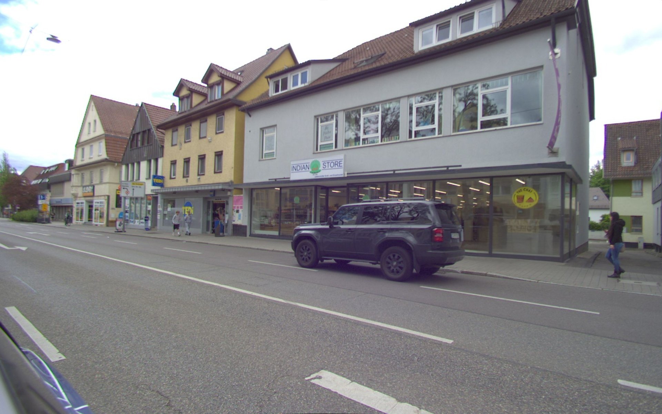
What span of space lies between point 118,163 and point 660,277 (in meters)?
43.5

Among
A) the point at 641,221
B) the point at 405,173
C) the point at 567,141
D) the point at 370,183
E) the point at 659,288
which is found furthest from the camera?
the point at 641,221

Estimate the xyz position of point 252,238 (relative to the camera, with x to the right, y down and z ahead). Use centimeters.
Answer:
(-450, 197, 2125)

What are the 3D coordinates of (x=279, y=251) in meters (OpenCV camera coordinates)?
(-1.98, 1.91, 14.80)

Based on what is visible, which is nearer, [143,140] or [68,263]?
[68,263]

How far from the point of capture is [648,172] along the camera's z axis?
3245 cm

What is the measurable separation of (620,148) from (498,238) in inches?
1527

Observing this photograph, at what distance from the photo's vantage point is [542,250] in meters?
11.6

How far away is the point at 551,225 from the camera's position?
11.4 metres

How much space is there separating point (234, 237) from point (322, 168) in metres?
8.97

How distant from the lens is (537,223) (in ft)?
38.4

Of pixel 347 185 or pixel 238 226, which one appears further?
pixel 238 226

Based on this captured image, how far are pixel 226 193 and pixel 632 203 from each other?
125 ft

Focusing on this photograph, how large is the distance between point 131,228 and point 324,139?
2491 centimetres

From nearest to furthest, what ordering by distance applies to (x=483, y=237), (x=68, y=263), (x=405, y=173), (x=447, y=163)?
1. (x=483, y=237)
2. (x=68, y=263)
3. (x=447, y=163)
4. (x=405, y=173)

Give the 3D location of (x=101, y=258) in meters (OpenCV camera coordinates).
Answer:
(-7.26, 1.64, 11.12)

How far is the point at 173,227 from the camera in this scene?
22932 millimetres

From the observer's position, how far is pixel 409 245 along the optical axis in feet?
25.5

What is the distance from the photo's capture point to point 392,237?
7996 mm

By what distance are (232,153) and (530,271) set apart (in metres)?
18.7

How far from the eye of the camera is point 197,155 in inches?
1022

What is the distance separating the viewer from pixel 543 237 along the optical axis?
11592mm

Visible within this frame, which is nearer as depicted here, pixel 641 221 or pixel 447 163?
pixel 447 163
